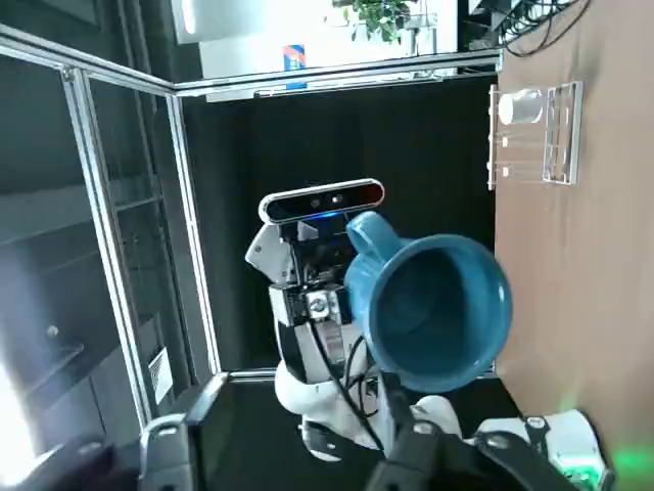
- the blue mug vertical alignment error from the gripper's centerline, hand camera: up 0.012 meters
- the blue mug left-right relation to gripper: right
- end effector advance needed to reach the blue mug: 0.099 meters
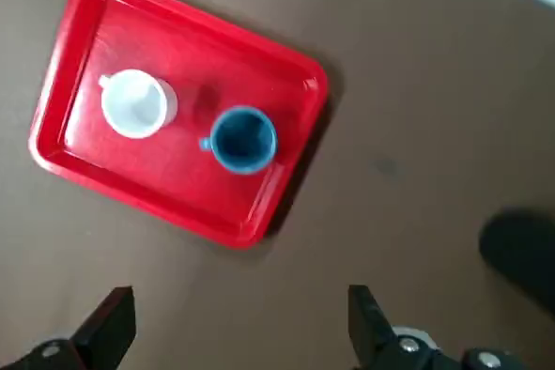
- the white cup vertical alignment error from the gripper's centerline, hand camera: up 0.093 meters
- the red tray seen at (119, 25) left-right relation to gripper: left
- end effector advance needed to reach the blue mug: 0.333 meters
